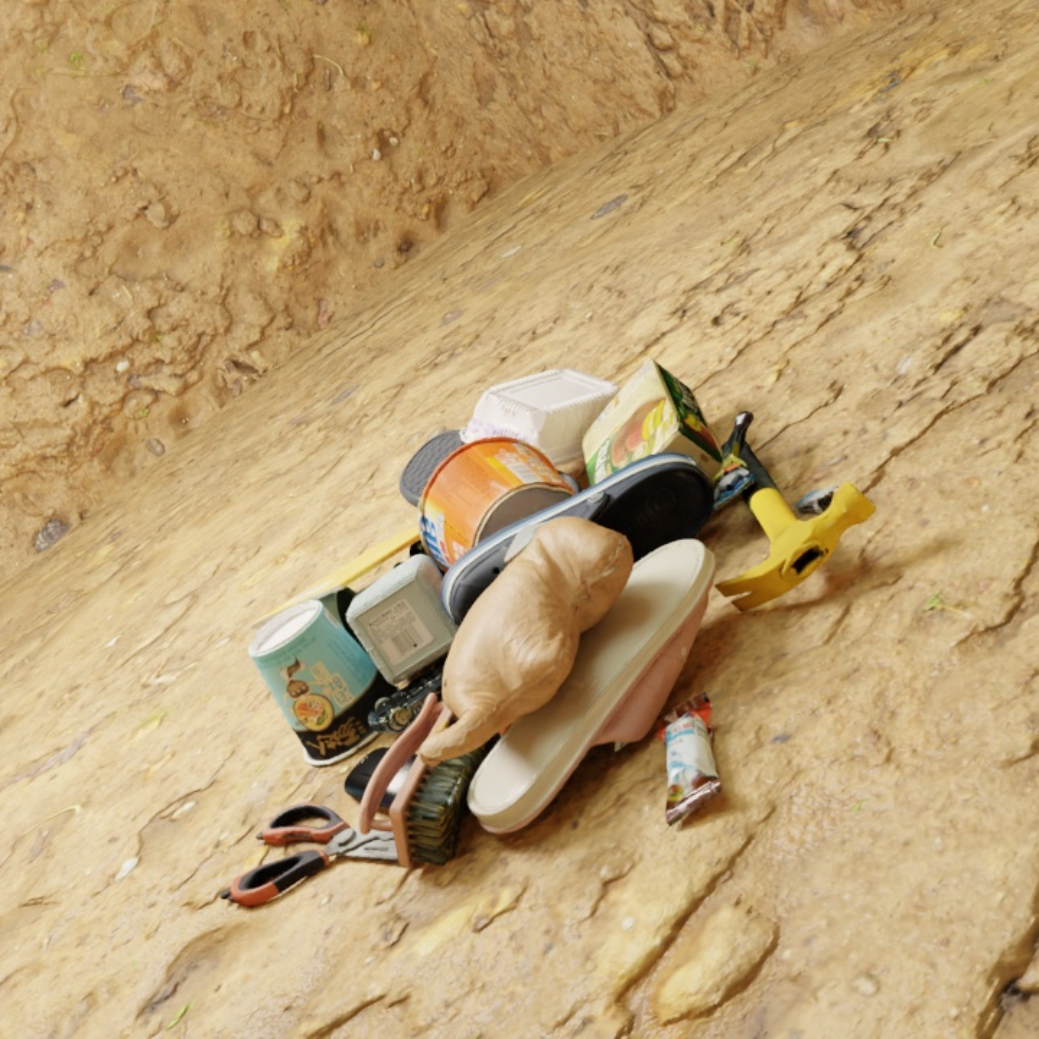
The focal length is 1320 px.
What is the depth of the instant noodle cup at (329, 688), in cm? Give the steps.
Edges: (284, 609), (355, 752)
Actual size parallel to the image plane ≈ 14.5 cm
Size in pixels = sqrt((355 - 284)^2 + (752 - 609)^2) = 160 px
Depth = focal length * actual size / size in pixels = 1320 * 14.5 / 160 = 119.6 cm
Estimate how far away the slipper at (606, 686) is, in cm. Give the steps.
Edges: (711, 552), (493, 833)
Actual size parallel to the image plane ≈ 26.0 cm
Size in pixels = sqrt((711 - 493)^2 + (833 - 552)^2) = 356 px
Depth = focal length * actual size / size in pixels = 1320 * 26.0 / 356 = 96.4 cm
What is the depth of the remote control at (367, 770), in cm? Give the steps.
Edges: (384, 747), (357, 802)
Actual size parallel to the image plane ≈ 4.9 cm
Size in pixels = sqrt((384 - 357)^2 + (802 - 747)^2) = 61 px
Depth = focal length * actual size / size in pixels = 1320 * 4.9 / 61 = 106.0 cm
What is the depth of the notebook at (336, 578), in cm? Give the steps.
Edges: (268, 617), (417, 529)
Actual size parallel to the image plane ≈ 17.5 cm
Size in pixels = sqrt((417 - 268)^2 + (617 - 529)^2) = 173 px
Depth = focal length * actual size / size in pixels = 1320 * 17.5 / 173 = 133.5 cm
